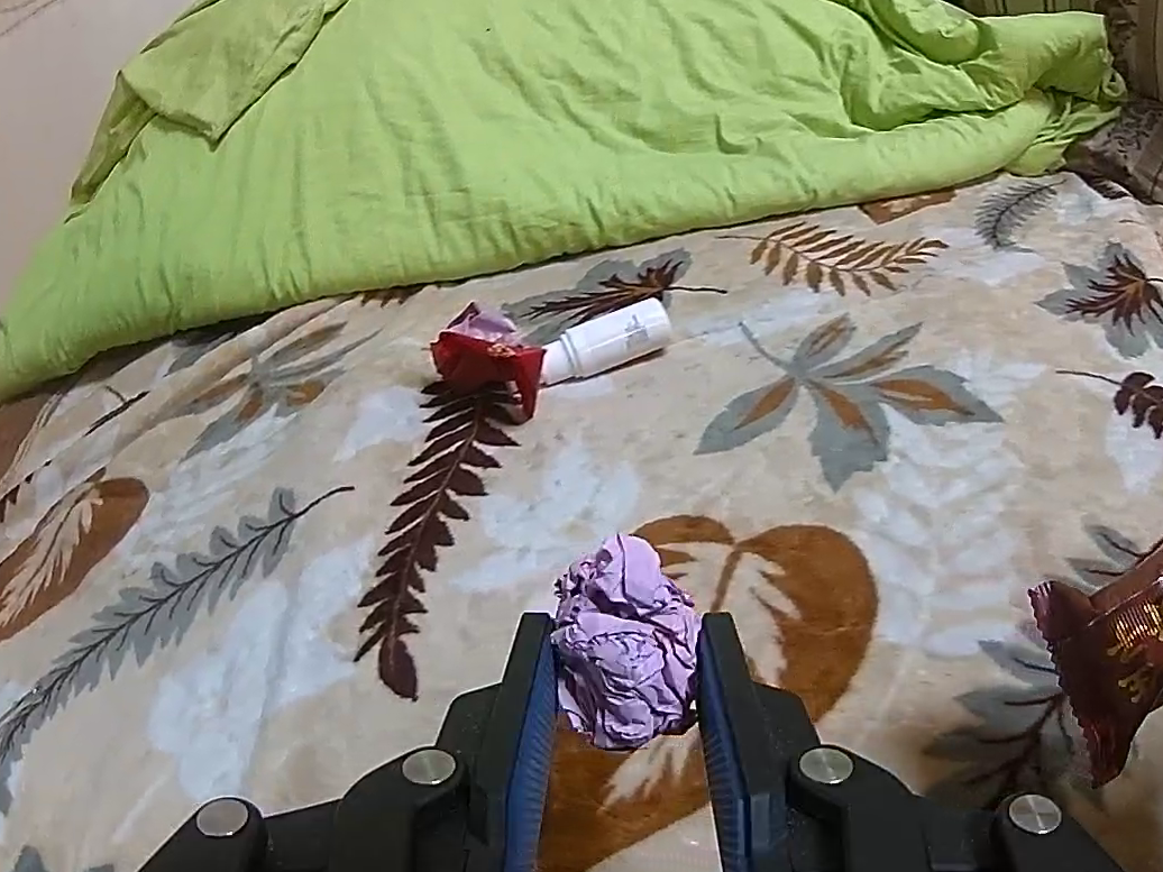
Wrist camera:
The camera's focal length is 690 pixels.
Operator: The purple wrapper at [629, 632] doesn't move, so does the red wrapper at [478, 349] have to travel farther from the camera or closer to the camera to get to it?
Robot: Closer
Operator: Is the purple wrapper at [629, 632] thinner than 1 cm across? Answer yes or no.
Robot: No
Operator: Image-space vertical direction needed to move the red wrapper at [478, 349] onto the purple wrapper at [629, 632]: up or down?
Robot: Down
